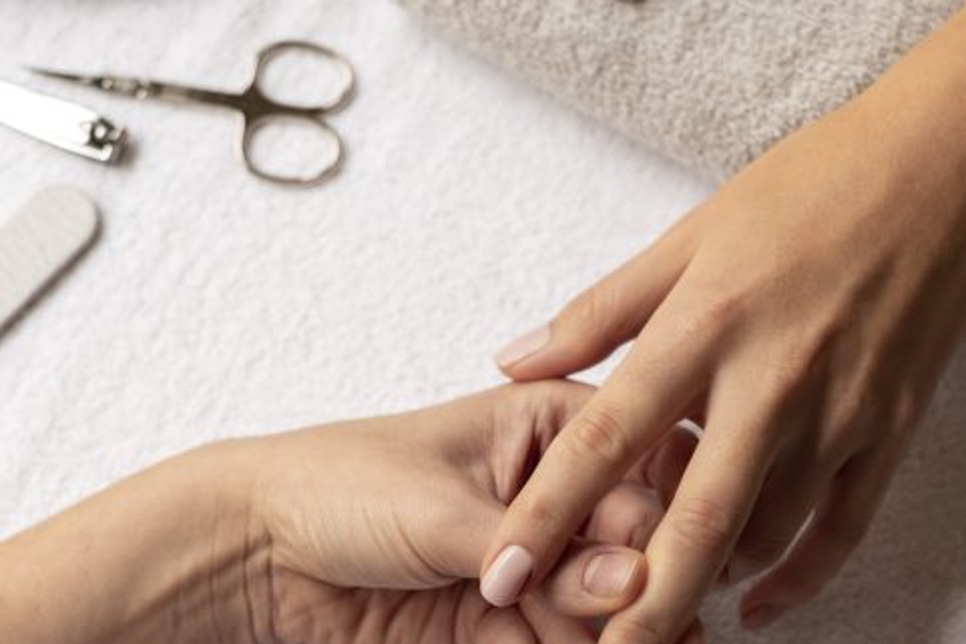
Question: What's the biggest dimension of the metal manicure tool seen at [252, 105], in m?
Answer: 0.092

